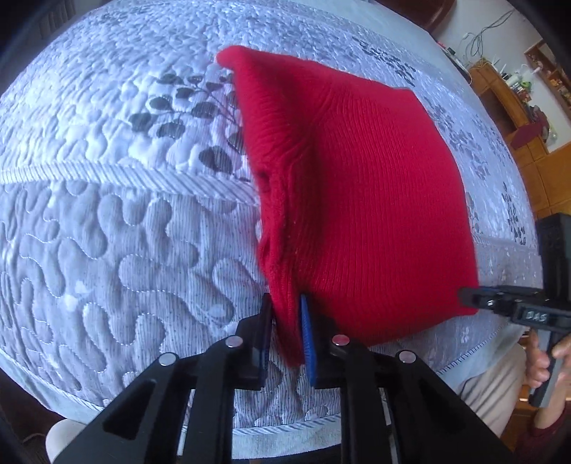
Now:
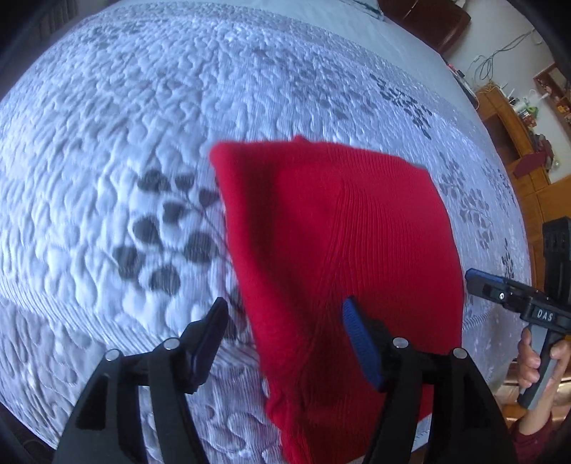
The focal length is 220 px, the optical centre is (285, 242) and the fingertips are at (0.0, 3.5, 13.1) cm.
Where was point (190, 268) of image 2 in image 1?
[195, 121]
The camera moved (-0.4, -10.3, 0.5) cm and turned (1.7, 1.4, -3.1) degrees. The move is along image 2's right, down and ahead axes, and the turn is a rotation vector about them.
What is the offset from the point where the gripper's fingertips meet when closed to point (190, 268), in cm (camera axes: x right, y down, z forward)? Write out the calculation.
Match in image 1: (195, 121)
Lens distortion: too large to triangulate
Depth by eye ≈ 12.8 cm
Right of the camera ≈ -5.9 cm
Down from the camera ≈ 1.6 cm
From the fingertips = (right, down, depth) - fingertips = (-5.9, 1.6, 12.8) - (0.0, 3.5, 13.1) = (-5.9, -1.9, -0.3) cm
Between the fingers? no
